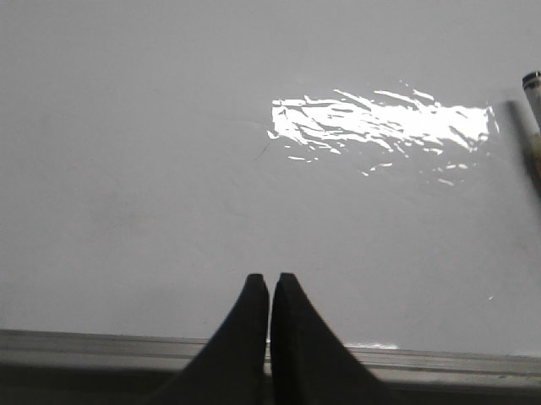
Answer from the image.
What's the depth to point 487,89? about 32.0 cm
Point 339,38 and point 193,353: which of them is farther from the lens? point 339,38
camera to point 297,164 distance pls about 28.7 cm
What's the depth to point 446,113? about 31.1 cm
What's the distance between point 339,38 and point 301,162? about 10.9 cm
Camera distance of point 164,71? about 30.0 cm
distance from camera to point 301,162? about 28.8 cm
